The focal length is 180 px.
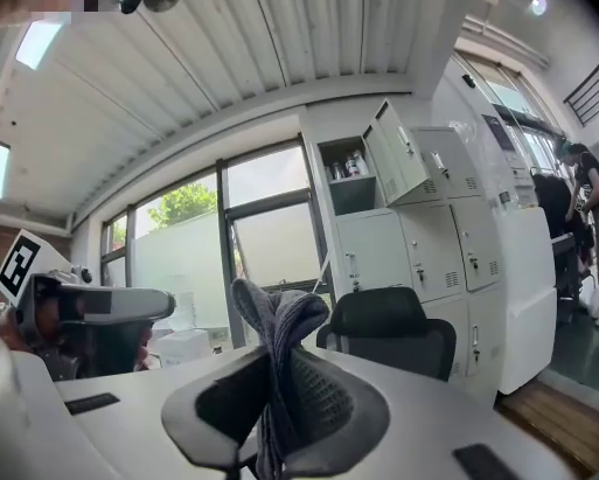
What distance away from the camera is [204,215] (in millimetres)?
1851

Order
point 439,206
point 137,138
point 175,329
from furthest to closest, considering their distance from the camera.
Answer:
point 137,138, point 175,329, point 439,206

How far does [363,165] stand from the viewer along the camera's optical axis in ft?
3.271

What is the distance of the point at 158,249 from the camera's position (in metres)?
1.891

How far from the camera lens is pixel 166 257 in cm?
184.4

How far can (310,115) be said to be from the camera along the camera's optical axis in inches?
61.53

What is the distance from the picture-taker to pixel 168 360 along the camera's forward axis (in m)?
0.937

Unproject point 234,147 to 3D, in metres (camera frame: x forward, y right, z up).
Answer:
(1.792, -0.700, 1.040)

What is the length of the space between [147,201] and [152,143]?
34.76 inches

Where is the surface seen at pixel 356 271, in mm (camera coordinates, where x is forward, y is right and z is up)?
(781, 260, -139)

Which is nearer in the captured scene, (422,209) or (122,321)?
(122,321)

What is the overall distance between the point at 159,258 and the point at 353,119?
2688 mm

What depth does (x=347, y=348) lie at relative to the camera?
0.667m

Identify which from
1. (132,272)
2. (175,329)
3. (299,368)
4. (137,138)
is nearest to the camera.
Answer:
(299,368)

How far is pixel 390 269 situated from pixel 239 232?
1488 millimetres

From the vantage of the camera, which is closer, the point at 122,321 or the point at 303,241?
the point at 122,321

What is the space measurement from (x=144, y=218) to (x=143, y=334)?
2.878 meters

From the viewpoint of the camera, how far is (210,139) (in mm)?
1652

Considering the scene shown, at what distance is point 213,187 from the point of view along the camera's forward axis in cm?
190.9

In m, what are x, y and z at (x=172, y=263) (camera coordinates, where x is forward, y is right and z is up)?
(1.813, -1.535, -0.258)

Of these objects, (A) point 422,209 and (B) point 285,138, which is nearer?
(A) point 422,209

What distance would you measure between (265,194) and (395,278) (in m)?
1.474

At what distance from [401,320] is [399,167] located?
0.621 meters
